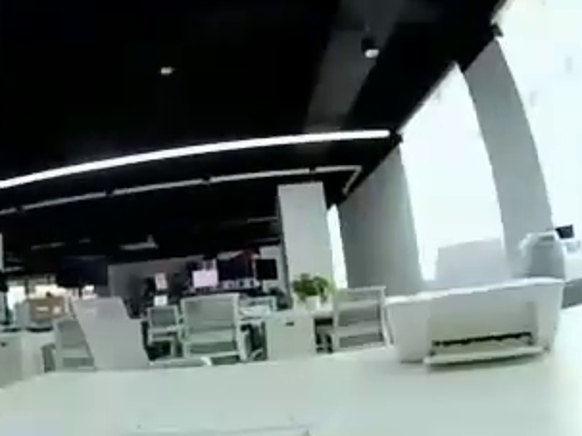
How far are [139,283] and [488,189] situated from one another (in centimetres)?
484.6

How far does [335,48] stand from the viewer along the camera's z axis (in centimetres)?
313.6

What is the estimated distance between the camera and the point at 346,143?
17.289 feet

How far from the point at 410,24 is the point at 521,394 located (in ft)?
9.760

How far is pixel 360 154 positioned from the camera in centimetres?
572.0

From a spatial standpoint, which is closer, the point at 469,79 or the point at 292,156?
the point at 469,79

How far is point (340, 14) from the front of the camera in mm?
2680

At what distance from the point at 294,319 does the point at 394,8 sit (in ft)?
8.220

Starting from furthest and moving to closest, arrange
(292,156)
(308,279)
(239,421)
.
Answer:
(292,156) > (308,279) > (239,421)

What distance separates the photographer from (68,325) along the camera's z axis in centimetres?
304.6

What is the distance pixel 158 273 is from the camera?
5.772 metres

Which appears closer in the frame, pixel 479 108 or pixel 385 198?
pixel 479 108

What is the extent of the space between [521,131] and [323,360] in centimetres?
250.1

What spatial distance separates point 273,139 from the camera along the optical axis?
14.627 feet

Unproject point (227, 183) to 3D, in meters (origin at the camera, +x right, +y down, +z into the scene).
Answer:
(-0.895, -0.497, 5.738)

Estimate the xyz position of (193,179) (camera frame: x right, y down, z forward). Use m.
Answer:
(-1.321, -0.535, 5.408)

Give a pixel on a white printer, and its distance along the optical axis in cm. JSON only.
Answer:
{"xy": [475, 319], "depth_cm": 80.7}

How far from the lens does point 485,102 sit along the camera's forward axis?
299.5cm
